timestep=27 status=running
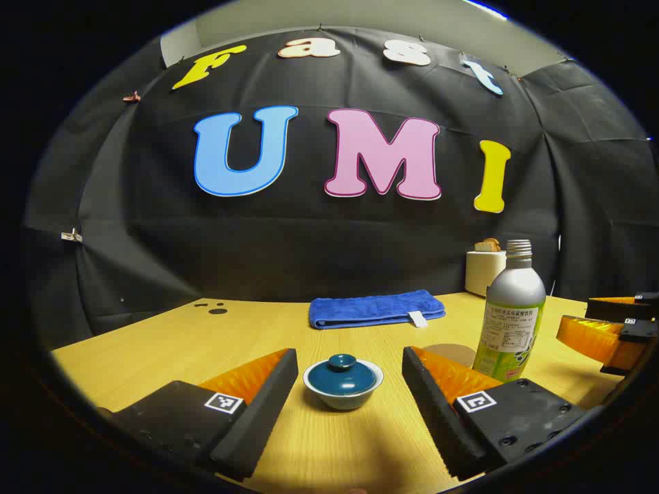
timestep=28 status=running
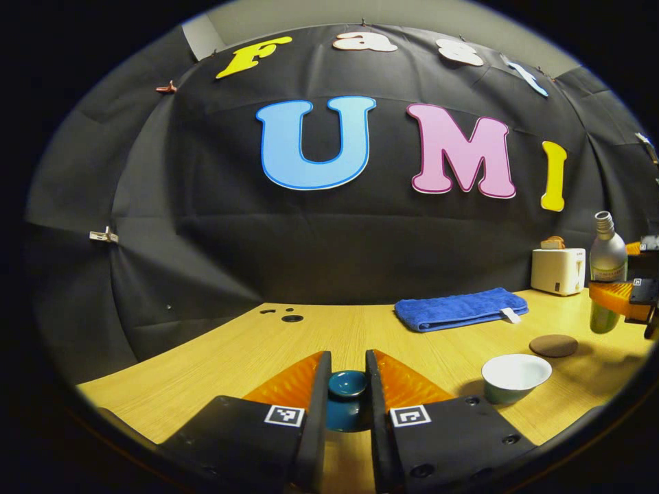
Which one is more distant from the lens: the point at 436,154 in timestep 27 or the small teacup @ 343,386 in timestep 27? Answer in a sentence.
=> Checking the point at 436,154 in timestep 27 against the small teacup @ 343,386 in timestep 27, the farther from the camera turns out to be the point at 436,154 in timestep 27.
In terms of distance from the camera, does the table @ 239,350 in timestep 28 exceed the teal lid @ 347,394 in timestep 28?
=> yes
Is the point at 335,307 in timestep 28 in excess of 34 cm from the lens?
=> yes
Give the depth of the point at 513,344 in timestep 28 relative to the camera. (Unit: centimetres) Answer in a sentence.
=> The camera depth at the point at 513,344 in timestep 28 is 24.6 cm.
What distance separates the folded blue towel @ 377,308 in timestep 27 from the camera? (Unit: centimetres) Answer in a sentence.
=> Relative to the camera, the folded blue towel @ 377,308 in timestep 27 sits at a depth of 52.9 cm.
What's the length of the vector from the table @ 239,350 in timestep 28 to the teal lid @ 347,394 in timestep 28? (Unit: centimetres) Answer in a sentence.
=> The vector from the table @ 239,350 in timestep 28 to the teal lid @ 347,394 in timestep 28 has a length of 31.0 cm.
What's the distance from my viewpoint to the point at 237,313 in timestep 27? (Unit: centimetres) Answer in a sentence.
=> The camera depth at the point at 237,313 in timestep 27 is 56.0 cm.
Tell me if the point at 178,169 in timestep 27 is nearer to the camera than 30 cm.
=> no
